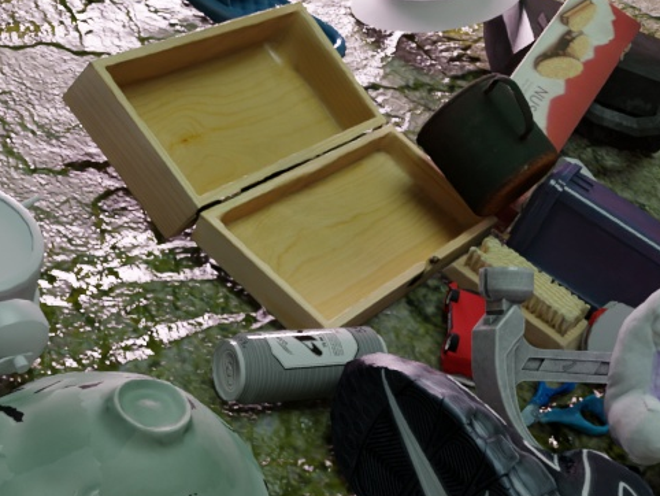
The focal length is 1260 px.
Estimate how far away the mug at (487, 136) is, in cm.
97.1
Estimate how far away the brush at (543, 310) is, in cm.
95.8
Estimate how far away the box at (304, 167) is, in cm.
93.5
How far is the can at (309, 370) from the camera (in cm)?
78.8
